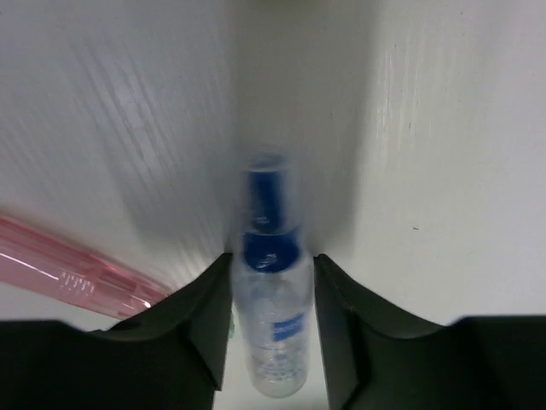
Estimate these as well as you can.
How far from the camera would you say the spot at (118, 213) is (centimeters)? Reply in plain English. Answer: The spot at (118, 213) is at a depth of 13.1 centimeters.
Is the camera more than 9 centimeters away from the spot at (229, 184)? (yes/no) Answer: yes
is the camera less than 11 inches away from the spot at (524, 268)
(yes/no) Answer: yes
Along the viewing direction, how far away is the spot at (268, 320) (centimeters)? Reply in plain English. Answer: Measured from the camera, the spot at (268, 320) is 14.4 centimeters away.
